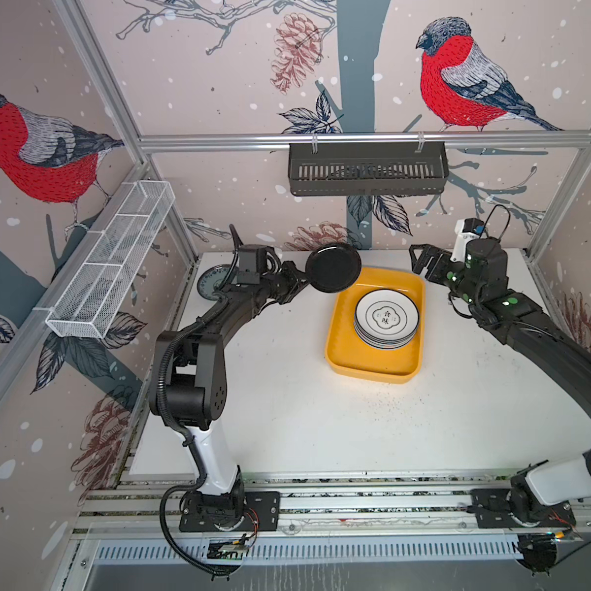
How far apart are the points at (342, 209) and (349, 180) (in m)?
0.109
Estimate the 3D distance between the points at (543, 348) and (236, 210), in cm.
94.4
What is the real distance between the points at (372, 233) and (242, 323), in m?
0.661
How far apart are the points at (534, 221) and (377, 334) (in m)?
0.669
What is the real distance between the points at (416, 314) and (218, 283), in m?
0.628
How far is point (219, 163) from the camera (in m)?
1.017
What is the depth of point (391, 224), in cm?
119.7
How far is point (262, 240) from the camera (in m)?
1.226
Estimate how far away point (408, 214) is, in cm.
116.5
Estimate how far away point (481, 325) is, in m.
0.591
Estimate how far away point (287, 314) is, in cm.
107.7
